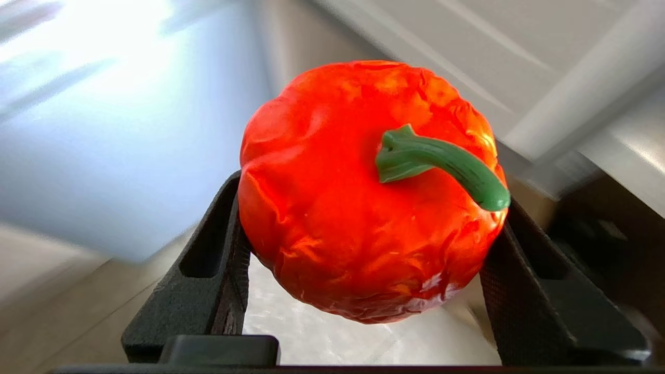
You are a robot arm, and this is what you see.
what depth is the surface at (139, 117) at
26 inches.
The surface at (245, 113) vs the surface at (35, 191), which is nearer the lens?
The surface at (35, 191).
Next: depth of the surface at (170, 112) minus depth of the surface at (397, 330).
-13 inches.
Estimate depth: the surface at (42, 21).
17 inches.
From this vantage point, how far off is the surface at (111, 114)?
24 inches.
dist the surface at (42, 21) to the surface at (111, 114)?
7 inches.
